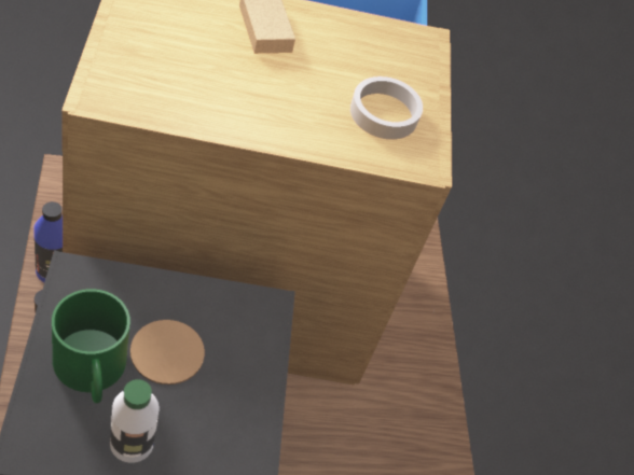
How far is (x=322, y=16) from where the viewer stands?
1.368 m

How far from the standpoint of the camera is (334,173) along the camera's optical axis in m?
1.203

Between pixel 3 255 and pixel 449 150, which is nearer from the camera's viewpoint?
pixel 449 150

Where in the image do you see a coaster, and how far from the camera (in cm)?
[167, 352], 121.5 cm

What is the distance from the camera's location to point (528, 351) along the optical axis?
2.741 m

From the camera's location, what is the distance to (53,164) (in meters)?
1.748

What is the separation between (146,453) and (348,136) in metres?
0.462

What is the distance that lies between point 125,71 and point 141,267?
0.856ft

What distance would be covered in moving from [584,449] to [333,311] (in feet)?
4.624

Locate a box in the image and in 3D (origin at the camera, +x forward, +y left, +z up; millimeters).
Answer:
(266, 22), at (1297, 67, 290)

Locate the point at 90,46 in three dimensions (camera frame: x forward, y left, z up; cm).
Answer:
(123.6, 29.2, 24.6)

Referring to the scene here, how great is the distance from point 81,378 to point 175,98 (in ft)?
1.192

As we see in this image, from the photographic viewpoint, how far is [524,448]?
2544 mm

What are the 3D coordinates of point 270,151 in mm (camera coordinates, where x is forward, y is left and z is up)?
(1187, 58, 106)

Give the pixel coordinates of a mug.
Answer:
(90, 332)

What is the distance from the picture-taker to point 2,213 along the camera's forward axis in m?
2.669

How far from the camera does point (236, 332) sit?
1.259 metres

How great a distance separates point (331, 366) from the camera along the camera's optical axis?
1.551 m
